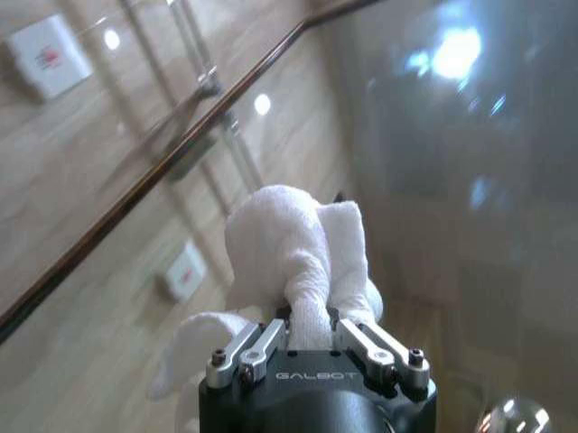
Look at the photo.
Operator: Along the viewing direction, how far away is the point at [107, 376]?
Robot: About 66.1 cm
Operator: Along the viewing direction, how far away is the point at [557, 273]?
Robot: About 119.8 cm
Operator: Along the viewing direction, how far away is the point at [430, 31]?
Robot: About 103.3 cm
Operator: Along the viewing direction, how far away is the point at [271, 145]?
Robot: About 104.8 cm
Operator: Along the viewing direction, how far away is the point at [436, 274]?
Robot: About 156.1 cm
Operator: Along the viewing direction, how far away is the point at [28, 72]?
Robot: About 54.4 cm
